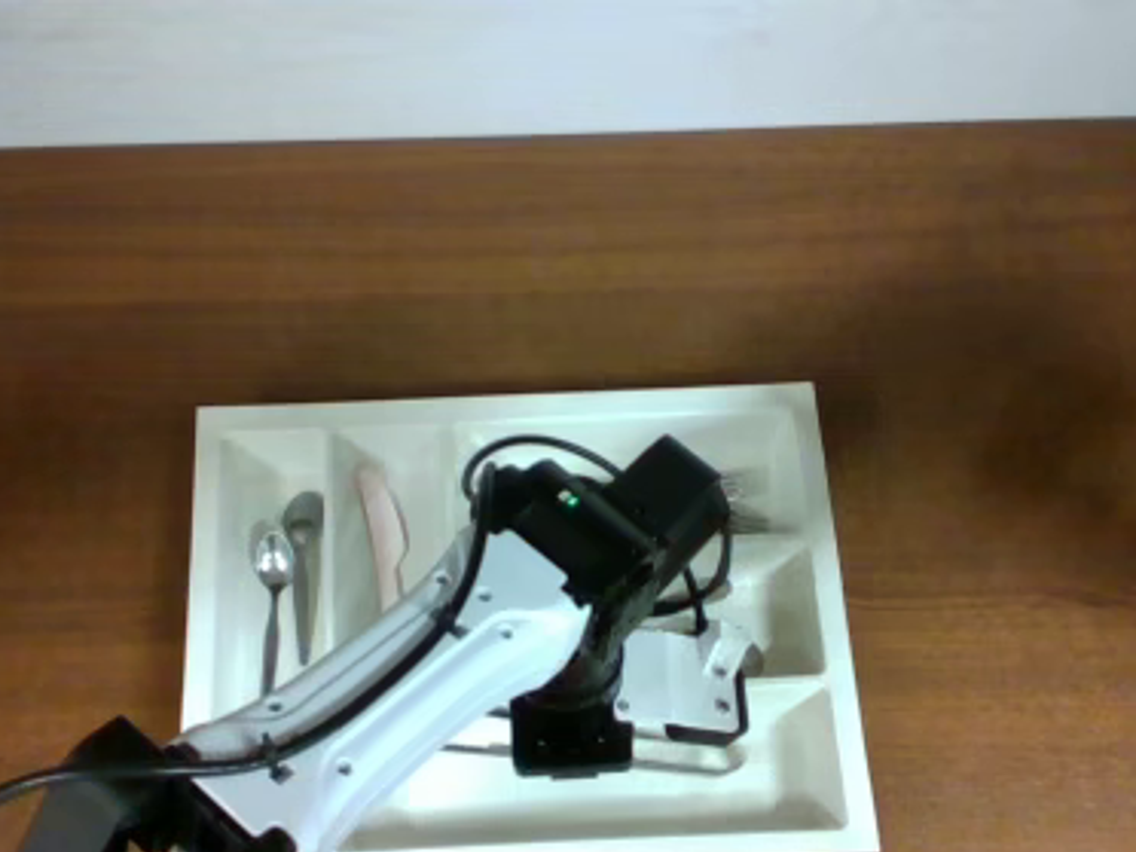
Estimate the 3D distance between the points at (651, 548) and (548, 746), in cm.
18.6
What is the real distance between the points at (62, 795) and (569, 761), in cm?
32.6
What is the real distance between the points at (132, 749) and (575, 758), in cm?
31.5
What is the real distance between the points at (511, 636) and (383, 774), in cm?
7.8
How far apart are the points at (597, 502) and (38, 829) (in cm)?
25.9
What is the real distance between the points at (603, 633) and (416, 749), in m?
0.128
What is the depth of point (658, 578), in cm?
59.3
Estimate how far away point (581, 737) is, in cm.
73.5
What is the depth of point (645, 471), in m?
0.664
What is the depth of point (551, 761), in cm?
73.0
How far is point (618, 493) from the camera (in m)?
0.659
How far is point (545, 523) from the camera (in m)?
0.578
